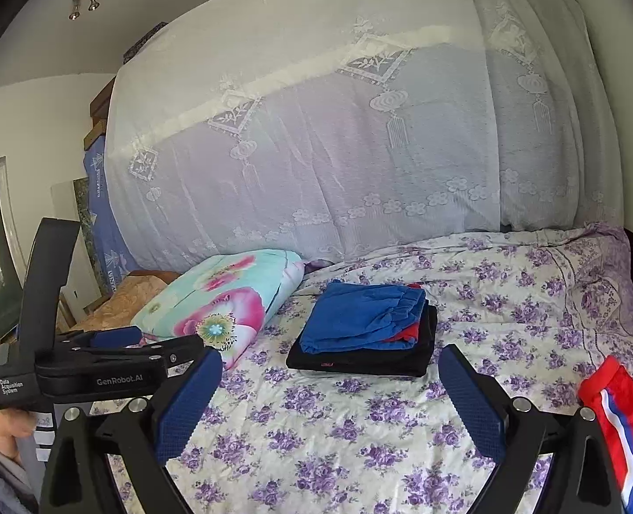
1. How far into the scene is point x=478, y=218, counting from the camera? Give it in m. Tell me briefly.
Its depth is about 0.573 metres.
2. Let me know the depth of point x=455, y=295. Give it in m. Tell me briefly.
Somewhere near 0.550 metres.
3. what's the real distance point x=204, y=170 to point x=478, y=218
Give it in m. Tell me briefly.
Estimated: 0.816 metres.
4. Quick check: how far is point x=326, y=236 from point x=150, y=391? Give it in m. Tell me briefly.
Approximately 0.686 metres.
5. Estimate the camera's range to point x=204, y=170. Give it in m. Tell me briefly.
I'd estimate 0.806 metres.
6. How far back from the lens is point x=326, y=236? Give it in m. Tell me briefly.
About 0.791 metres from the camera.
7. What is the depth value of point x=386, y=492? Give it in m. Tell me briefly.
It's roughly 0.243 metres from the lens.
